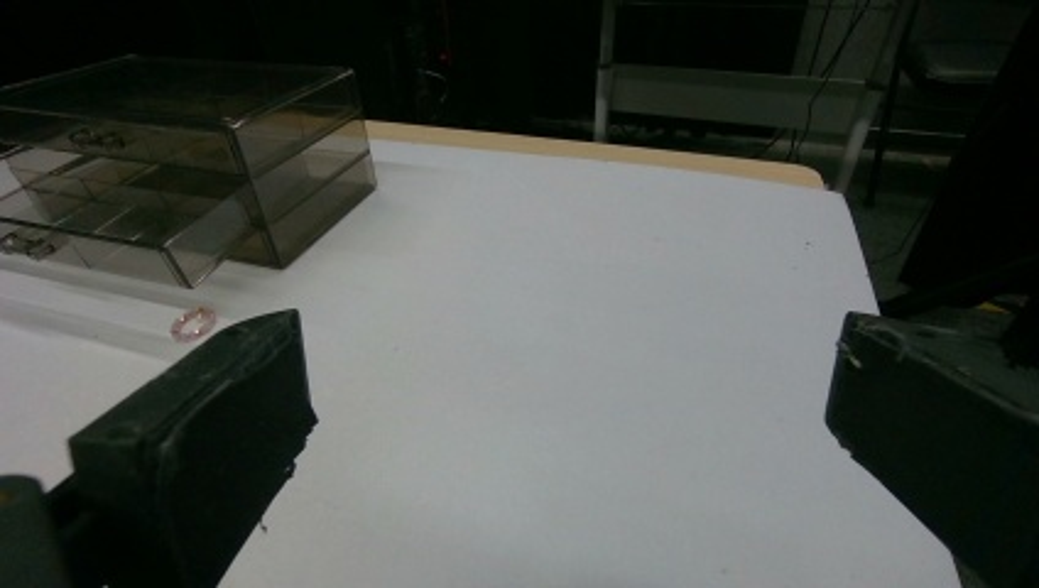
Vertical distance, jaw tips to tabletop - 13 cm
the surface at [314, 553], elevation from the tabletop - 0 cm
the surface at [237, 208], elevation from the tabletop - 5 cm
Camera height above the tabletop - 21 cm
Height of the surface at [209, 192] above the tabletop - 6 cm
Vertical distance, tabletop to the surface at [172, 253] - 5 cm
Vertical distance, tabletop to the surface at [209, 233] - 5 cm
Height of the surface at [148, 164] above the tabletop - 7 cm
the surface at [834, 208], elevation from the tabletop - 0 cm
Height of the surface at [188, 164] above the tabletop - 8 cm
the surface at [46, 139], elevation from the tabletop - 8 cm
